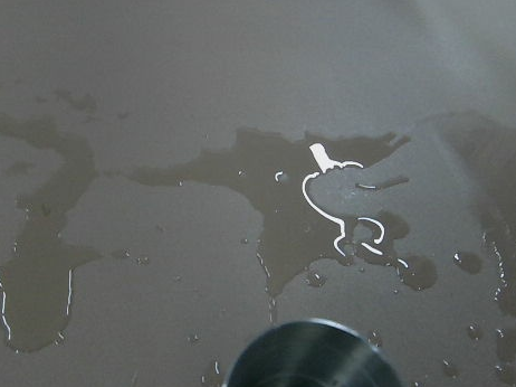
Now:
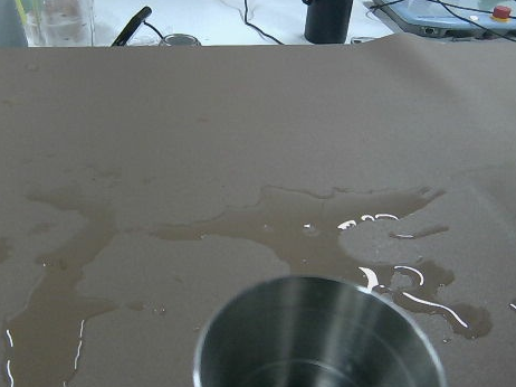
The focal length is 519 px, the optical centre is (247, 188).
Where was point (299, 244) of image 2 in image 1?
[272, 192]
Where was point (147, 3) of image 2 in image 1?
out of view
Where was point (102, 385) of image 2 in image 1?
[94, 333]
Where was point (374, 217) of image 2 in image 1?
[342, 165]
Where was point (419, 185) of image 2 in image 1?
[386, 130]
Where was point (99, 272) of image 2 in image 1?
[83, 218]
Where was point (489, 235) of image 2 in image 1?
[444, 187]
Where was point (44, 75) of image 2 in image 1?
out of view
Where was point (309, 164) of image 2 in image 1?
[284, 103]
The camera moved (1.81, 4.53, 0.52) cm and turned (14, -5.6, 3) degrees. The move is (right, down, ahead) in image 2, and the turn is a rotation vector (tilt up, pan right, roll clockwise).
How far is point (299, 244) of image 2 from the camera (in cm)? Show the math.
Match in image 1: (272, 192)
Lens distortion: small
With the camera's turn undone = (272, 192) rotated by (-14, 5.6, -3) degrees = (329, 320)
Parallax in y = 320 − 244 = 76 px
Pixels from centre = 320 − 188 = 132 px
Depth = (focal length × move down − pixels from centre × move ahead) / parallax = (519 × 4.53 − 132 × 0.52) / 76 = (2351.07 − 68.64) / 76 = 2282.43 / 76 = 30.0 cm
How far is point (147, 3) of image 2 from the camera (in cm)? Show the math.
Match in image 1: out of view, so can't triangulate
Estimated depth ≈ 96.0 cm
